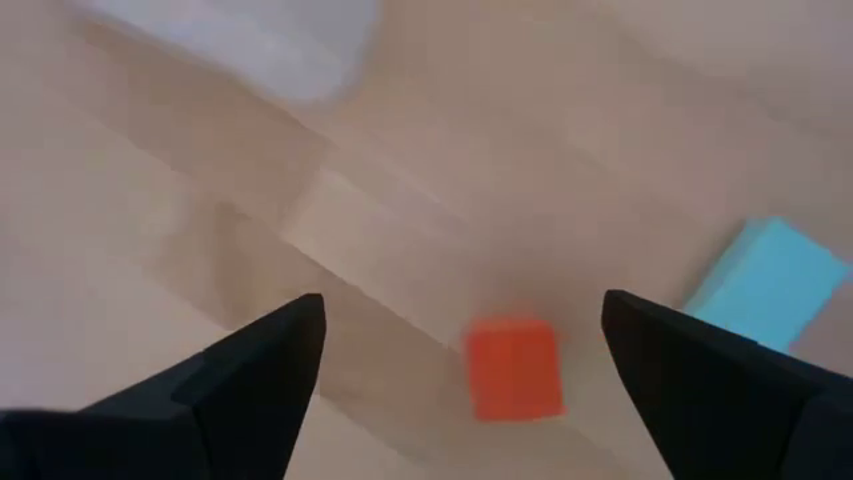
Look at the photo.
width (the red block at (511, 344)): 0.033m
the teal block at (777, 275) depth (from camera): 0.142m
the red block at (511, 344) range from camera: 0.163m
